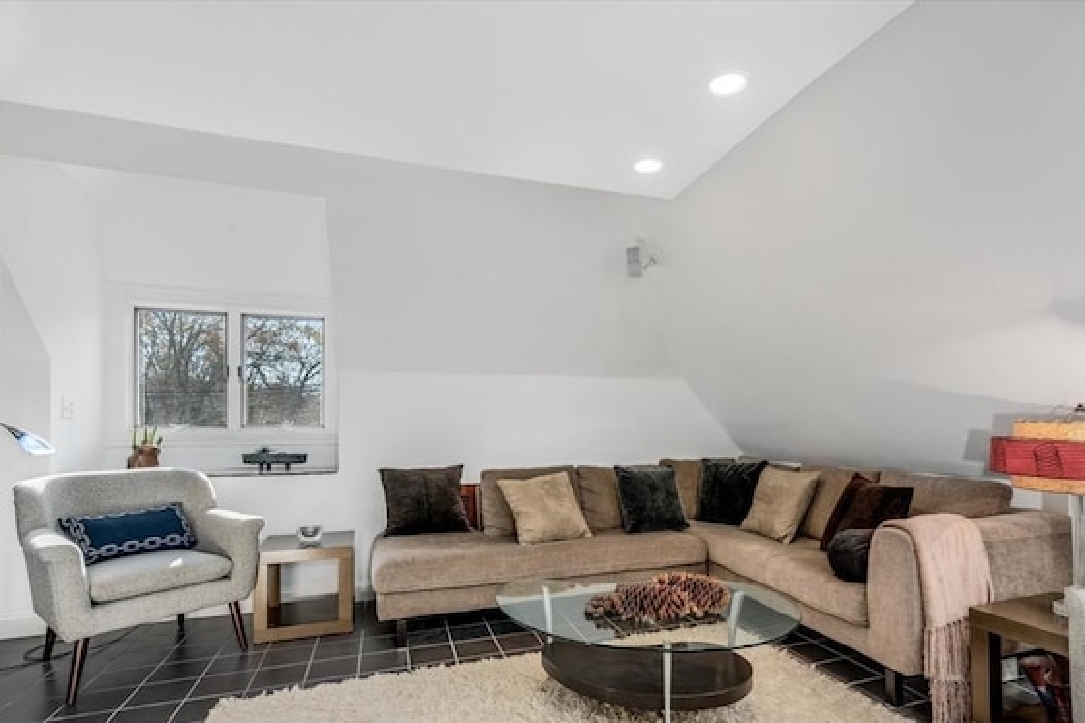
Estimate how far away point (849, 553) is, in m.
2.740
